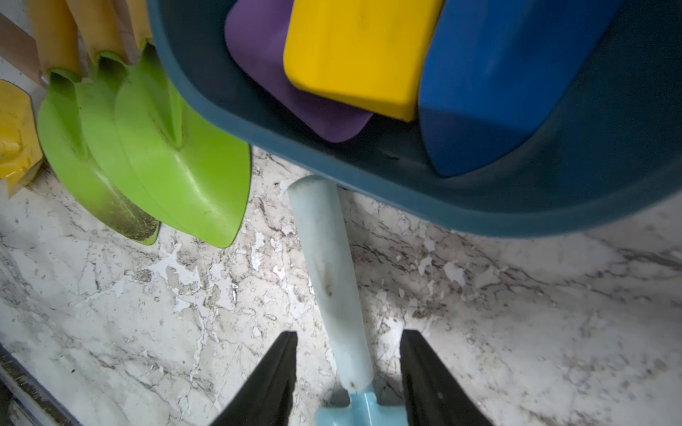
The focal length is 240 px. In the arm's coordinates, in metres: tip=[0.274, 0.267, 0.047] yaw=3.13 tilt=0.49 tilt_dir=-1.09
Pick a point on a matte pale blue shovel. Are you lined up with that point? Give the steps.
Matte pale blue shovel: at (330, 291)
Spot straight below the gripper: (354, 321)
Error right in the picture ≈ -0.011 m
Error up in the picture ≈ 0.014 m
Picture right, in the arm's axes = (cos(yaw), sin(yaw)) = (cos(3.13), sin(3.13)) = (-1.000, 0.012)
Picture up, in the arm's axes = (-sin(yaw), cos(yaw)) = (-0.012, -1.000)
Move = error right · picture right + error up · picture up = -0.011 · (-1.000, 0.012) + 0.014 · (-0.012, -1.000) = (0.011, -0.014) m
Target = tip + move = (0.274, 0.267) + (0.011, -0.014) = (0.285, 0.253) m
Distance to move = √(0.011² + (-0.014)²) = 0.018 m
Lined up (within 0.02 m)? 0.018 < 0.02, so yes
